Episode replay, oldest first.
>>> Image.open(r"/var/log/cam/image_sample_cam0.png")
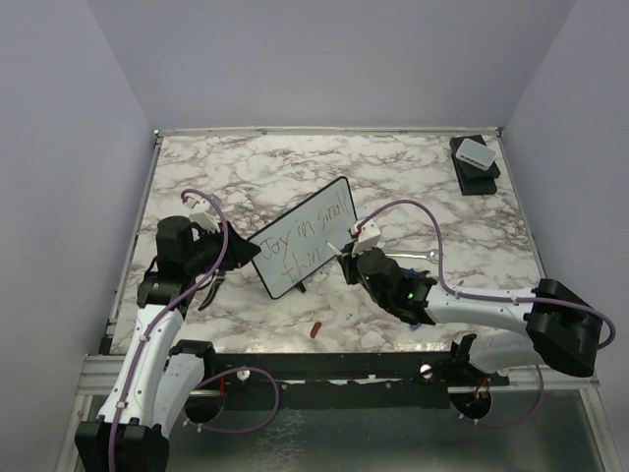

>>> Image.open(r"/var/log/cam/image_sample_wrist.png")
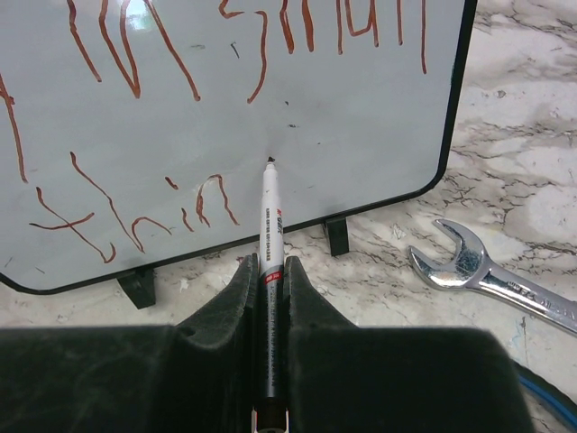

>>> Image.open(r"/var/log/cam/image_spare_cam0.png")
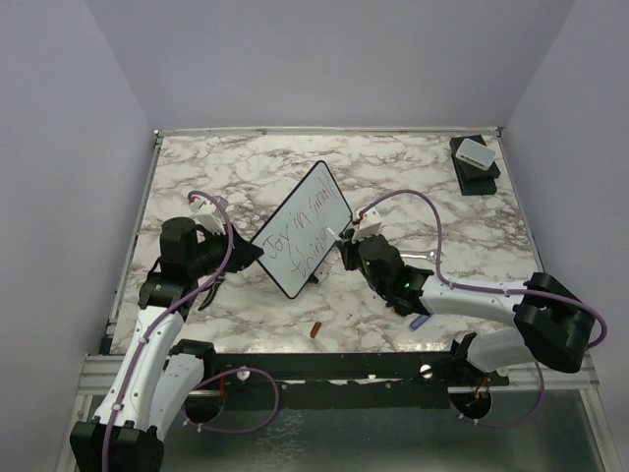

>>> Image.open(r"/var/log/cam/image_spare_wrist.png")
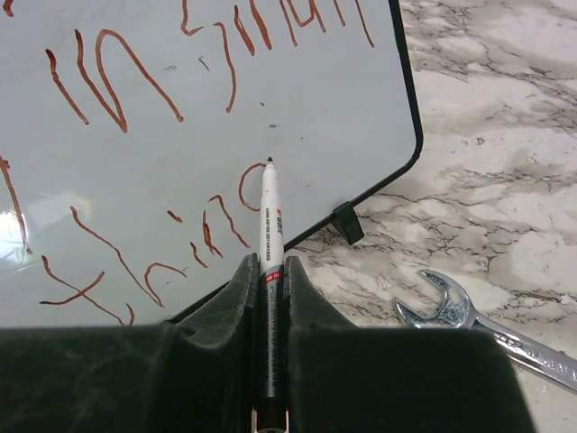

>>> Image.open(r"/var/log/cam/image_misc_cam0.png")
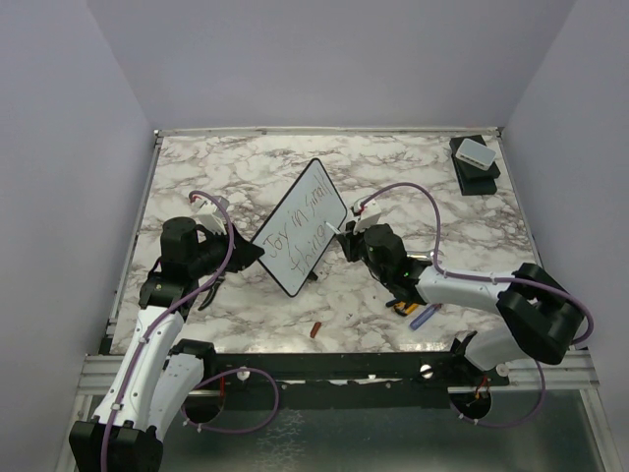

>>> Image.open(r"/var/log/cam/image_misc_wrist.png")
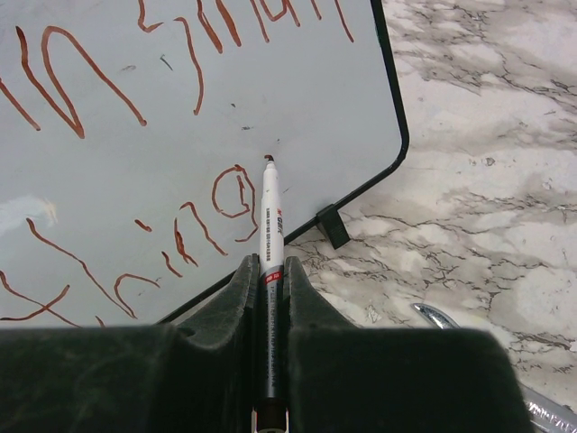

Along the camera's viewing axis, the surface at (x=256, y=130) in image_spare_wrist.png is 18.9 cm out.
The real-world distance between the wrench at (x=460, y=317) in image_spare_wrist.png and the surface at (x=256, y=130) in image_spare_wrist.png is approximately 18.0 cm.
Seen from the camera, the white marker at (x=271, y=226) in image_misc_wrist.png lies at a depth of 15.3 cm.
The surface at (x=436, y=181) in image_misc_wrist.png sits 26.3 cm from the camera.
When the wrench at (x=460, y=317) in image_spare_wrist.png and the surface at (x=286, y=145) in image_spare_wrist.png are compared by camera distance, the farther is the wrench at (x=460, y=317) in image_spare_wrist.png.
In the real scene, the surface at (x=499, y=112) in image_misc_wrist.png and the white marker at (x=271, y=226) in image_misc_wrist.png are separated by 23.1 cm, point to point.
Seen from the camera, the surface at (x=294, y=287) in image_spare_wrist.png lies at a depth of 10.7 cm.
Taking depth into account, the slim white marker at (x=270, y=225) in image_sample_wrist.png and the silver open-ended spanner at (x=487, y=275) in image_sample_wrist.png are 16.5 cm apart.
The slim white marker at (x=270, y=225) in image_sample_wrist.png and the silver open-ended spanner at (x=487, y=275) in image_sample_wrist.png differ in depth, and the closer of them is the slim white marker.
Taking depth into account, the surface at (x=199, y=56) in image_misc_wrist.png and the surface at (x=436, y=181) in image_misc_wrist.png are 18.9 cm apart.
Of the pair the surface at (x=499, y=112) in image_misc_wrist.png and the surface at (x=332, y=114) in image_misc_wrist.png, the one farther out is the surface at (x=499, y=112) in image_misc_wrist.png.
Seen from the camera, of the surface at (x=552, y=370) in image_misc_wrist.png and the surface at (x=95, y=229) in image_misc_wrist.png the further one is the surface at (x=552, y=370) in image_misc_wrist.png.
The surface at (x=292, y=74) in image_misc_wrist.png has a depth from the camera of 17.6 cm.
